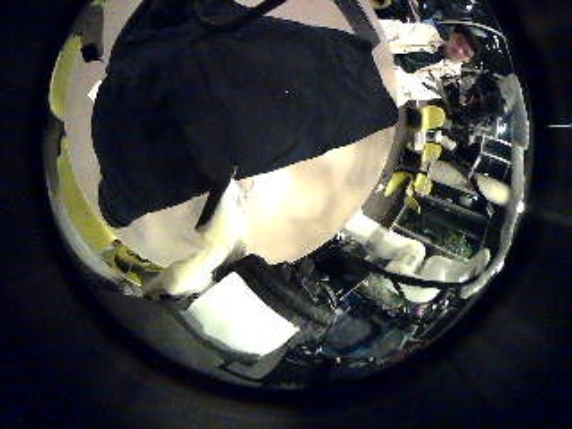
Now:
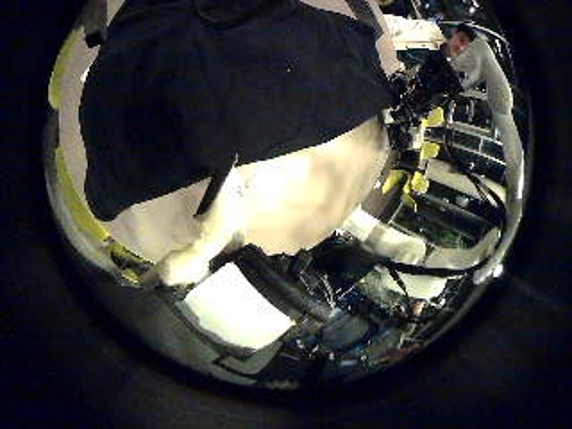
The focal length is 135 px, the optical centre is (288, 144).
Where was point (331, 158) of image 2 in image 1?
[331, 165]
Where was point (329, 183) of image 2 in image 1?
[329, 189]
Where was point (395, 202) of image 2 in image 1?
[399, 204]
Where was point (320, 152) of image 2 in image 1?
[320, 161]
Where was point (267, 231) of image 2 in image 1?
[268, 237]
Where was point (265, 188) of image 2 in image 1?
[266, 196]
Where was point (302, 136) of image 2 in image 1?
[302, 149]
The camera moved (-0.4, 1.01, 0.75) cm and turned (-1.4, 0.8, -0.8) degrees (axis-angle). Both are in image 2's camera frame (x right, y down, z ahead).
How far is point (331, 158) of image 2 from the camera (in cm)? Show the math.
In image 1: (331, 165)
Lens distortion: small
Without the rotation = (331, 165) rotated by (1.4, -0.8, 0.8) degrees = (329, 162)
Parallax in y = 162 − 158 = 4 px, too small to triangulate
Depth ≈ 25.4 cm
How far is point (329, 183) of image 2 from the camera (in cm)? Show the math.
In image 1: (329, 189)
Lens distortion: small
Without the rotation = (329, 189) rotated by (1.4, -0.8, 0.8) degrees = (326, 186)
Parallax in x = 326 − 329 = -3 px, too small to triangulate
Depth ≈ 26.9 cm
